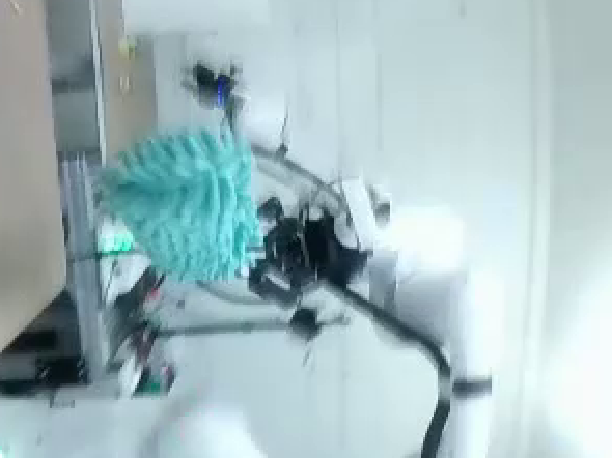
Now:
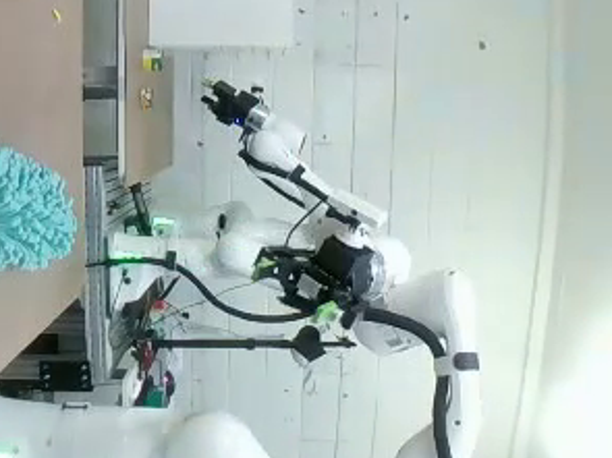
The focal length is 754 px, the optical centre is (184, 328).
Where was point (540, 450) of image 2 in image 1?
[544, 422]
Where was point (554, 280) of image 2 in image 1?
[549, 246]
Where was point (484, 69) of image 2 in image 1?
[465, 38]
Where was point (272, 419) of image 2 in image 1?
[274, 402]
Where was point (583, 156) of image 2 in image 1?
[570, 120]
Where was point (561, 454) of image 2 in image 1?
[565, 420]
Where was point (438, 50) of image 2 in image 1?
[418, 22]
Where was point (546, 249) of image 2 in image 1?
[539, 215]
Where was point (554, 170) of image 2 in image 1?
[542, 136]
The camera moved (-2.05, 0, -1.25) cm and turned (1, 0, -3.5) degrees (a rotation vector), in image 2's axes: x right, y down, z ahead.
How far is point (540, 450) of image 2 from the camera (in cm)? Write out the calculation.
Same point in image 1: (544, 422)
Lens distortion: too large to triangulate
Estimated depth ≈ 388.3 cm
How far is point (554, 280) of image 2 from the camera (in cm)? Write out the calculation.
Same point in image 1: (549, 246)
Lens distortion: too large to triangulate
Estimated depth ≈ 371.8 cm
